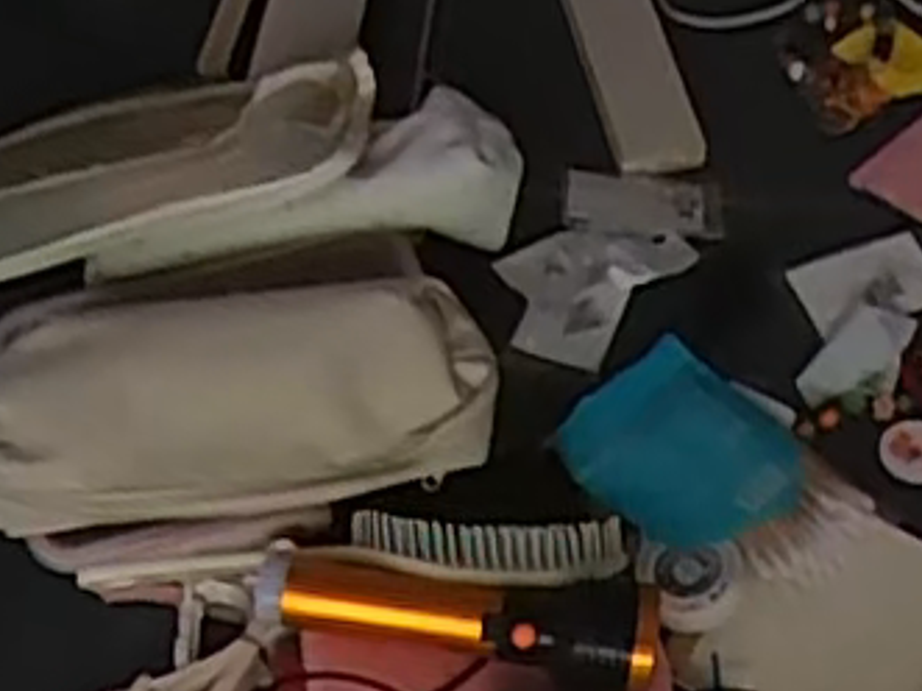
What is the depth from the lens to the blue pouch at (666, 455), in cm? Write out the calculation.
Edge pixels: (605, 379), (781, 517)
Physical size across the view ≈ 10.3 cm
Size in the image = √((781 - 605)² + (517 - 379)²) = 224 px
Focal length ≈ 1590 px
Distance from the camera = focal length × physical size / size in the image = 1590 × 10.3 / 224 = 73.1 cm
